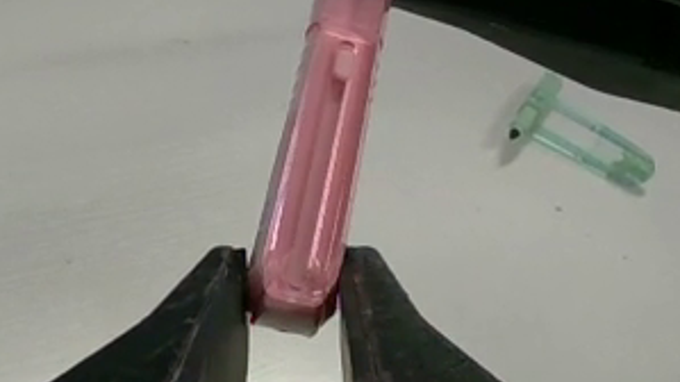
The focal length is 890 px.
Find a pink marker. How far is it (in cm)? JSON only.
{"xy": [314, 173], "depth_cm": 13.5}
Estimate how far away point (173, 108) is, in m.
0.46
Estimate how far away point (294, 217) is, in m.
0.13
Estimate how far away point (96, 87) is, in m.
0.46
